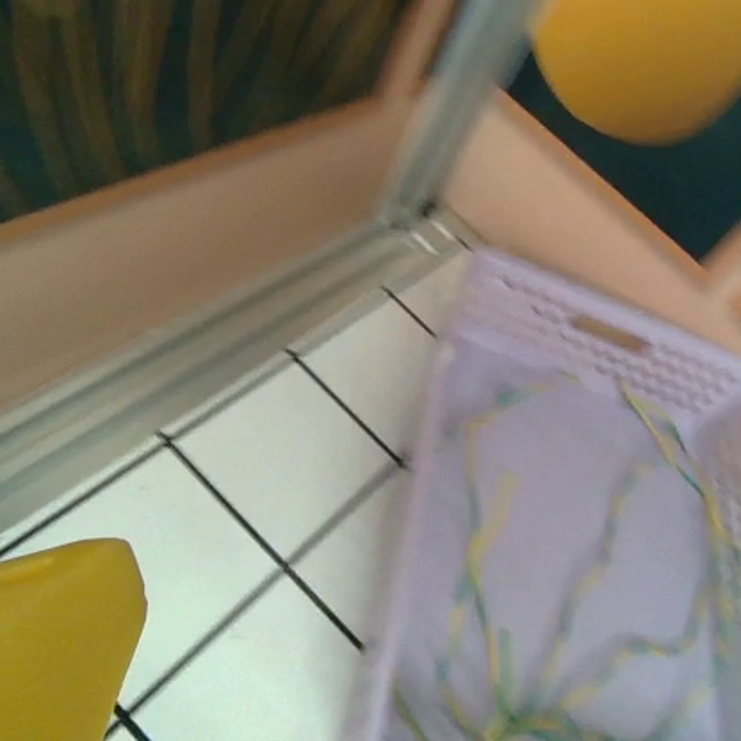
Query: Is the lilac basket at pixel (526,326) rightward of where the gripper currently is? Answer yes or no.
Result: yes
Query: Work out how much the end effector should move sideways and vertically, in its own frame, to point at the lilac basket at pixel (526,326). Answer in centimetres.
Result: right by 3 cm / down by 17 cm
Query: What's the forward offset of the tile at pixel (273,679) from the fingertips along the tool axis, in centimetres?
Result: 17 cm
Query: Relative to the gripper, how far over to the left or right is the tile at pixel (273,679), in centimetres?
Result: left by 11 cm
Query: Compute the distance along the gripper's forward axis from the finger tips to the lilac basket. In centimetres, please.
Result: 41 cm
